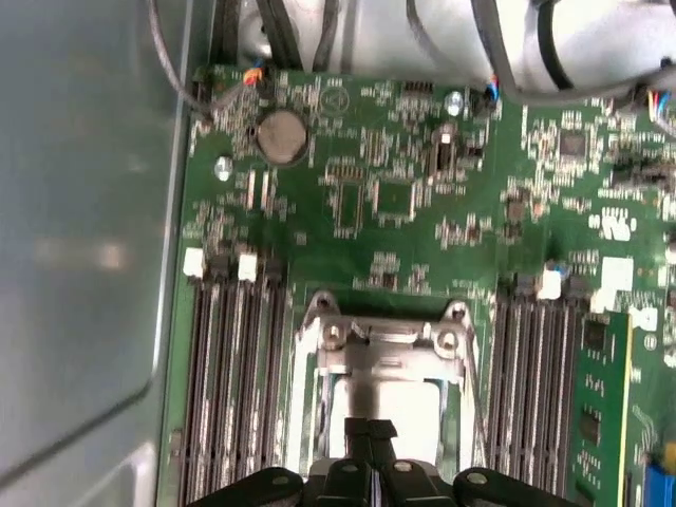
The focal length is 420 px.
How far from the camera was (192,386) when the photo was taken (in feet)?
0.559

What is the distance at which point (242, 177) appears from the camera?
6.91 inches

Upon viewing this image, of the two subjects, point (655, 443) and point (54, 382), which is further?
point (655, 443)

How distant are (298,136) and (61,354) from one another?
0.112m

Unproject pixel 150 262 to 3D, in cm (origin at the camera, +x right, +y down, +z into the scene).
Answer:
(-7.1, 0.1, 15.7)

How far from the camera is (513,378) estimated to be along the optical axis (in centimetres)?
17.0

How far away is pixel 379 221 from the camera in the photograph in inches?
6.90

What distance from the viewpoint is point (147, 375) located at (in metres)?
0.160

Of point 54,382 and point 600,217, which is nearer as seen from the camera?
point 54,382

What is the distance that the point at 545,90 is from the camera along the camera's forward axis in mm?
190

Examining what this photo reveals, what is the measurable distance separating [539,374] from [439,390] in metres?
0.041

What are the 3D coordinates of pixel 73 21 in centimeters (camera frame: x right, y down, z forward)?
(-6.6, -5.9, 10.3)

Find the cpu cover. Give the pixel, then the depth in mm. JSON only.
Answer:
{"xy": [386, 340], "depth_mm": 168}

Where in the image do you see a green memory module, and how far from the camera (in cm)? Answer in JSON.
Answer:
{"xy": [602, 401], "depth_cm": 15.1}

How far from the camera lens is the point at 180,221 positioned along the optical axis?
0.575 feet

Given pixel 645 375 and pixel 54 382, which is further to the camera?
pixel 645 375

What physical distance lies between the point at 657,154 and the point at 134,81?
8.16 inches

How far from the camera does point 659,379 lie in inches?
6.83

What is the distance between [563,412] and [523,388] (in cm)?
1.9
